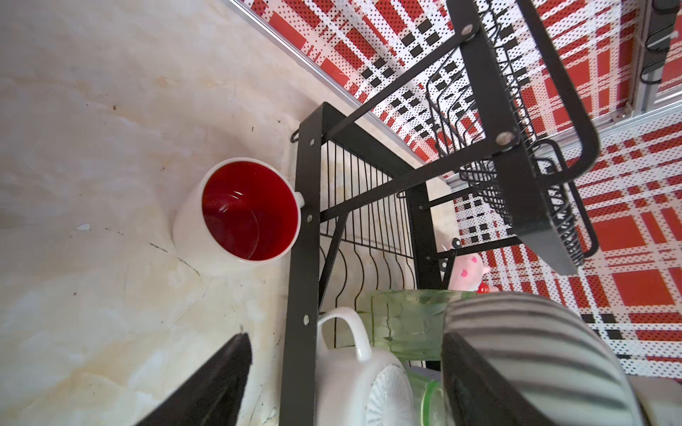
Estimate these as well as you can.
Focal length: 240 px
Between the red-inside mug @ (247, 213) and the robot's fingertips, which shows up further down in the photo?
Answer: the robot's fingertips
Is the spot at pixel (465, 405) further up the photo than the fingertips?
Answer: no
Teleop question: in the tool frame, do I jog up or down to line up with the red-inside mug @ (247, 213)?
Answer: down
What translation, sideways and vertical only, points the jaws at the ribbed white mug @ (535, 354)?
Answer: 9 centimetres right / 2 centimetres down
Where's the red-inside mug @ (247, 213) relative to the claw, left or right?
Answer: left
